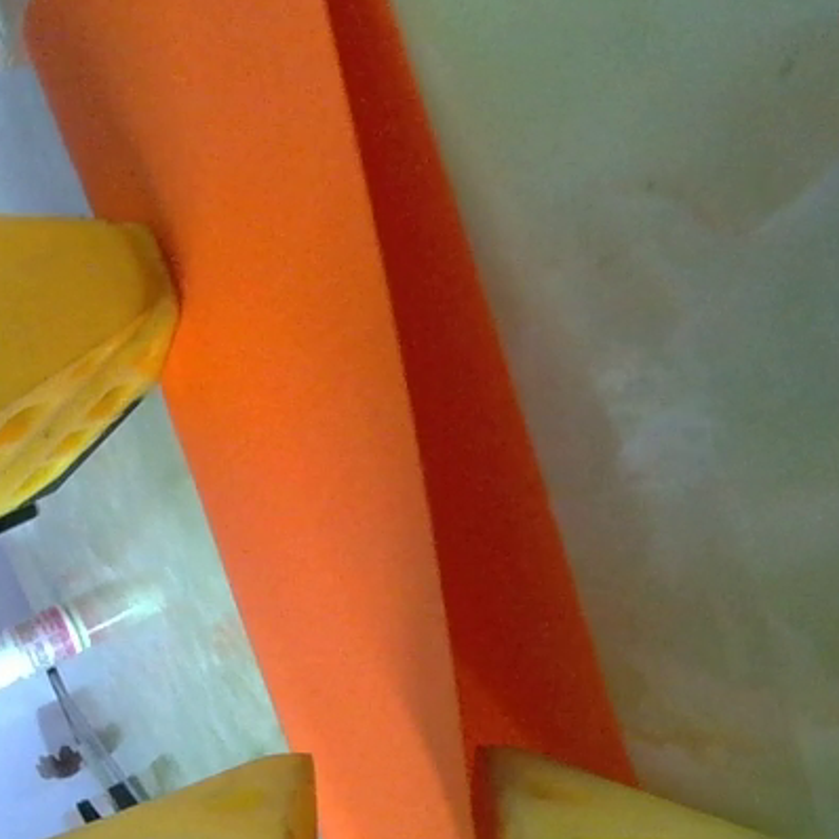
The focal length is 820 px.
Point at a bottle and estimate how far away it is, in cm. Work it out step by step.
Pixel: (24, 650)
Edges: (57, 606), (77, 655)
Span in pixels = √((77 - 57)² + (655 - 606)²) = 53 px
Real span ≈ 2.8 cm
Distance = focal length · real span / span in pixels = 820 · 2.8 / 53 = 43.3 cm
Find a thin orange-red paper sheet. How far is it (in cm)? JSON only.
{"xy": [239, 112], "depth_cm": 9.4}
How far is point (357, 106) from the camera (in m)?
0.077
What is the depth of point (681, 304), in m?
0.058
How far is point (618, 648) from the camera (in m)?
0.077
